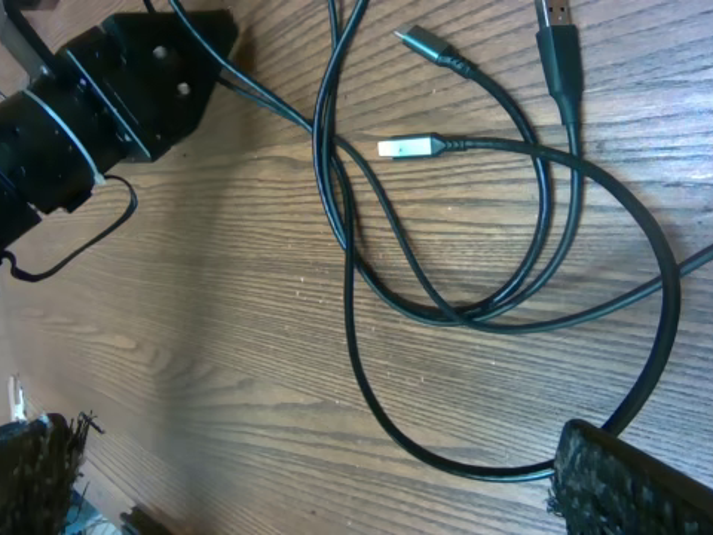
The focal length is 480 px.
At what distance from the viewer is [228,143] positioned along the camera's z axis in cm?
33.3

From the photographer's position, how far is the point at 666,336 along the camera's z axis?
0.618 feet

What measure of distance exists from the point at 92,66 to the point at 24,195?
0.07 m

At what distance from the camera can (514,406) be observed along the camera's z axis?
0.23 m

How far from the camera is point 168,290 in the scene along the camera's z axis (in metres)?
0.41

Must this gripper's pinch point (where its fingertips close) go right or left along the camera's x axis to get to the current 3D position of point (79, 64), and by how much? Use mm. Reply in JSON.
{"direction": "left", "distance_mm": 125}

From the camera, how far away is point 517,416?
0.759 feet

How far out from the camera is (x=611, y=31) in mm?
185

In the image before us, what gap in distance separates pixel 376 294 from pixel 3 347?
76.5 cm

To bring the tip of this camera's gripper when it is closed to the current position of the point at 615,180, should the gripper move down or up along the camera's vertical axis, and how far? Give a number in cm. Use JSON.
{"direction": "up", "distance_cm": 6.8}

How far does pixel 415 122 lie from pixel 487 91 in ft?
0.13

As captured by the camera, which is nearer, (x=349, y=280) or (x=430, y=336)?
(x=430, y=336)

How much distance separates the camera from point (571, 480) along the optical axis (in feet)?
0.30

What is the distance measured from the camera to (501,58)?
211 mm

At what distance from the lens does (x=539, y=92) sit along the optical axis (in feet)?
0.67

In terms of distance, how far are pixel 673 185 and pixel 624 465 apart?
140mm

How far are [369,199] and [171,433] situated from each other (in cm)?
32.7

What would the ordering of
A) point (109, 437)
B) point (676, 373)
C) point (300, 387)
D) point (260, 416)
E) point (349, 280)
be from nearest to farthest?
point (676, 373)
point (349, 280)
point (300, 387)
point (260, 416)
point (109, 437)

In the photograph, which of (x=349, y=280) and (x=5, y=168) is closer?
(x=5, y=168)

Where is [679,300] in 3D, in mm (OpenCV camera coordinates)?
(119, 12, 185)

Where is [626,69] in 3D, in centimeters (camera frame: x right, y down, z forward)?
(10.0, -7.4, 18.4)

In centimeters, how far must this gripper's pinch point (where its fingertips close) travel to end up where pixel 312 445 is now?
24.7

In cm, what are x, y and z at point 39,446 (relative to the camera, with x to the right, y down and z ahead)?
(-5.2, 3.0, 7.6)

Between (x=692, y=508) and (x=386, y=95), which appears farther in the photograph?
(x=386, y=95)

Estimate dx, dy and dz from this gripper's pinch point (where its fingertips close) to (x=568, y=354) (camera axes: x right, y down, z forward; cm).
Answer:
(9.7, 0.3, 11.8)

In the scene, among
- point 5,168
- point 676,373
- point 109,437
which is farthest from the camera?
point 109,437

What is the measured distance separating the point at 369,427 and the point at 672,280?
17.7 cm
